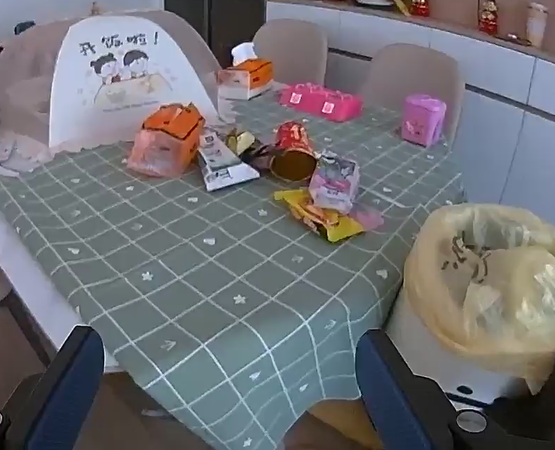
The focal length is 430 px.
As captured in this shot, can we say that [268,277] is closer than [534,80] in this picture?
Yes

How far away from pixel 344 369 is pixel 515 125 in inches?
49.19

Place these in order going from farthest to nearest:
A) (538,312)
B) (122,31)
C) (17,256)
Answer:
1. (122,31)
2. (17,256)
3. (538,312)

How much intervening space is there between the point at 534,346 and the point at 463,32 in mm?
1390

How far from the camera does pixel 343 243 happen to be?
55.1cm

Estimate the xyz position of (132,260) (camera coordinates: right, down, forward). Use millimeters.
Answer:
(-172, 43, 492)

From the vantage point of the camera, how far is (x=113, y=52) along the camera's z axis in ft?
2.568

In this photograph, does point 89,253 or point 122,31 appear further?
point 122,31

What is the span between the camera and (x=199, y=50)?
3.526ft

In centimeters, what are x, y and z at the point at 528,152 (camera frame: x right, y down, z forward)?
(90.8, -25.3, 134.8)

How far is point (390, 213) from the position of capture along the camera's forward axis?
0.620 m

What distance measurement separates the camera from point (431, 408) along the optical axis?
3.32 inches

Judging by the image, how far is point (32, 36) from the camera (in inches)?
31.55

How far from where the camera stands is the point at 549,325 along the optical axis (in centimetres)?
33.2

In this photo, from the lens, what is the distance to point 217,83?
101.0 cm

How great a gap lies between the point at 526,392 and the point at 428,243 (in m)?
0.193

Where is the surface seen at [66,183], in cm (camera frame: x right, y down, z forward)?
(-34.0, -6.8, 63.8)

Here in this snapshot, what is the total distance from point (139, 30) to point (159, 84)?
0.139 metres

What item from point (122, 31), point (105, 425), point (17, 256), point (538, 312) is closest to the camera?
point (538, 312)

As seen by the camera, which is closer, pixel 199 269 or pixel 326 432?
pixel 199 269

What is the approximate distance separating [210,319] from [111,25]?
2.332ft

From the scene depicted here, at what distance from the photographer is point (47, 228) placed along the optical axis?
1.675 feet

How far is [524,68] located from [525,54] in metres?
0.052
